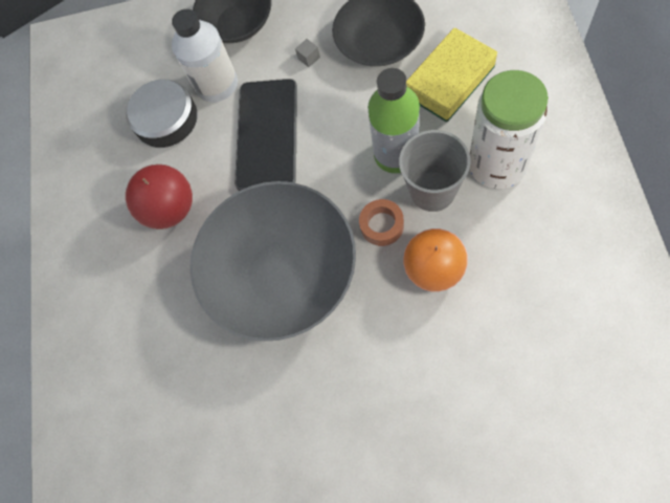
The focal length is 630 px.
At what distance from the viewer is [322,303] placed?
0.689 m

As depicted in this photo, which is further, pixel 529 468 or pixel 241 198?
pixel 241 198

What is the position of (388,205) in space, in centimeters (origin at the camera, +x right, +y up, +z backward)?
(6.2, 5.2, -72.0)

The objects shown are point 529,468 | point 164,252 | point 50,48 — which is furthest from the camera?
point 50,48

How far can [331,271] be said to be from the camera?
2.321 feet

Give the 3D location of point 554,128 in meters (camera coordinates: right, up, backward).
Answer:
(0.260, 0.146, -0.749)

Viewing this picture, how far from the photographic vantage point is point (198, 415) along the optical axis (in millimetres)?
683

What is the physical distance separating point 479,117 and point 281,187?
0.229m

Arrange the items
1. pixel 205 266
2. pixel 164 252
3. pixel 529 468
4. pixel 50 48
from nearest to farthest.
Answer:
pixel 529 468
pixel 205 266
pixel 164 252
pixel 50 48

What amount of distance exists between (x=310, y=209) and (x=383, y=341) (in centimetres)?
17.0

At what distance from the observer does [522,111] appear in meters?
0.602

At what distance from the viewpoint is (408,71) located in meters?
0.800

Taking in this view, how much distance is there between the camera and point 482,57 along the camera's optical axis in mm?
759

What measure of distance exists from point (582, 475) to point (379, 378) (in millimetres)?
219

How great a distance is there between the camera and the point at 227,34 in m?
0.851

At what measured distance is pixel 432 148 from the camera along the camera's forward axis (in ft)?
2.312

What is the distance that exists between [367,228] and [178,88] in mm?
305

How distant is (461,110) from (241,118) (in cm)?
27.4

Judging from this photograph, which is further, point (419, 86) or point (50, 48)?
point (50, 48)

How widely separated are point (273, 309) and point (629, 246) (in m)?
0.398

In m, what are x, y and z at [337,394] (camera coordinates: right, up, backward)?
(0.003, -0.152, -0.673)

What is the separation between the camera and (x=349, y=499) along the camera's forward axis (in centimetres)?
63.5
